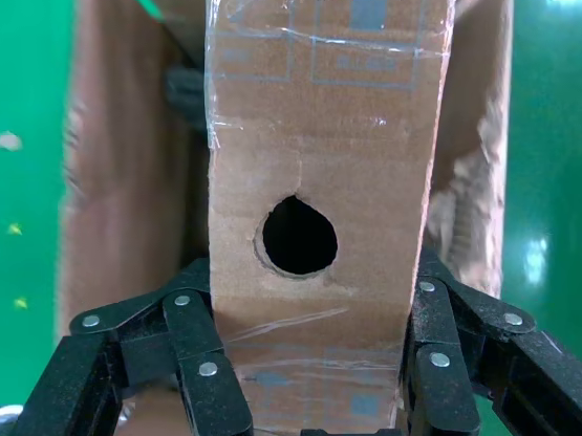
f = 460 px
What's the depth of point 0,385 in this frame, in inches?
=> 21 inches.
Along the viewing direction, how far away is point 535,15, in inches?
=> 19 inches.
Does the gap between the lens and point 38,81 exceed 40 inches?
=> No.
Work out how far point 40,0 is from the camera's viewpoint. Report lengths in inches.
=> 19 inches.
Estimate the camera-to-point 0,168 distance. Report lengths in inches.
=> 20 inches.
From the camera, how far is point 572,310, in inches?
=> 21 inches.
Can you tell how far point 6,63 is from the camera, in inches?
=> 19 inches.
